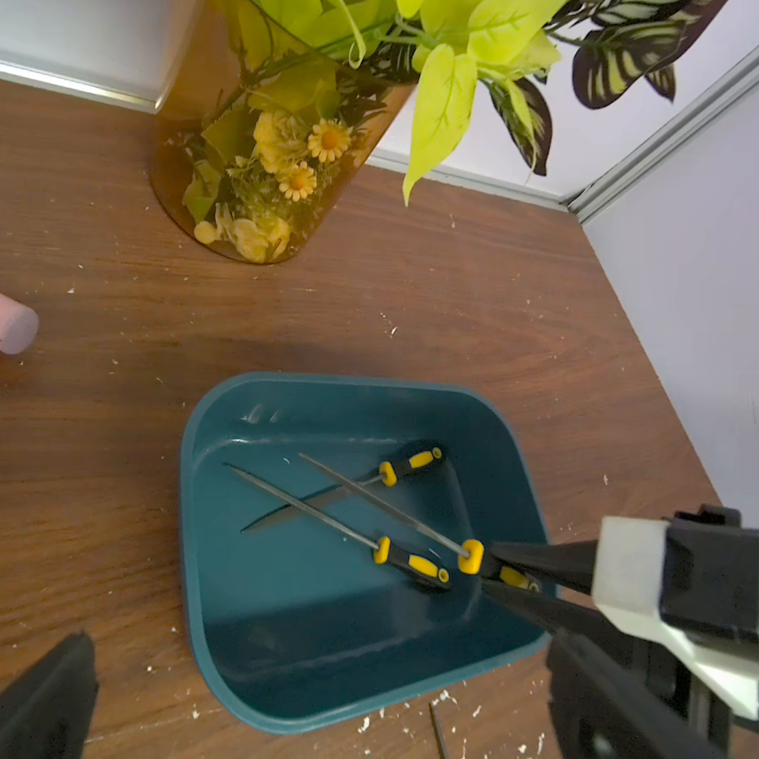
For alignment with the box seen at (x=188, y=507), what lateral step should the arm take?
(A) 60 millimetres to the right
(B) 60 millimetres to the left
B
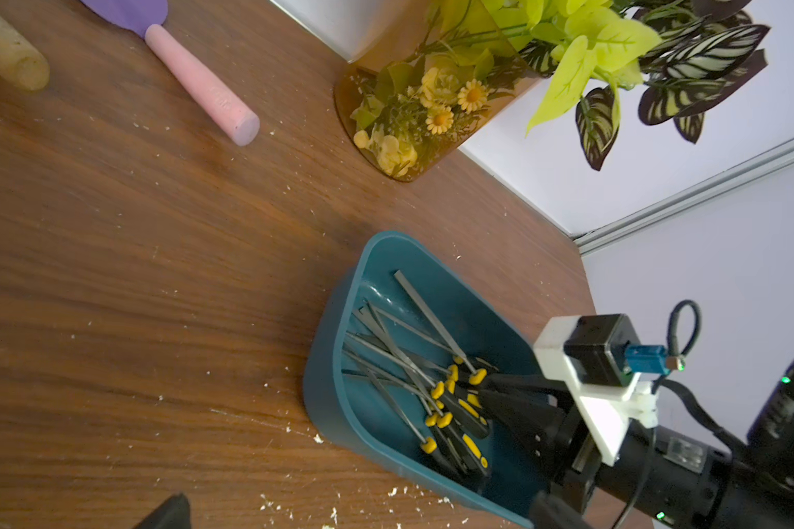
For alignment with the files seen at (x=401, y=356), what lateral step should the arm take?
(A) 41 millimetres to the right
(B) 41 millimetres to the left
A
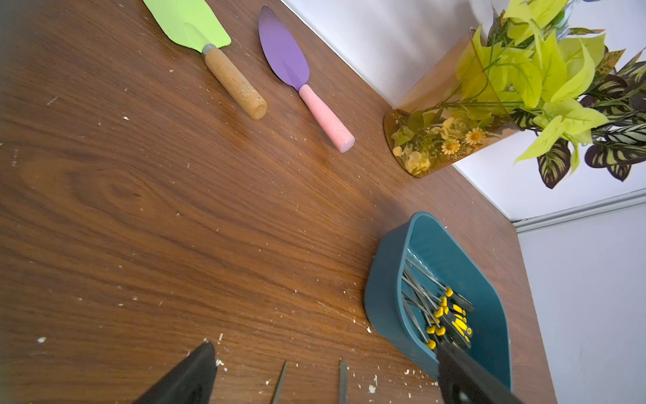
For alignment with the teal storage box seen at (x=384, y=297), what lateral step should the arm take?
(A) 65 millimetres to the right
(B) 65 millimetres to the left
A
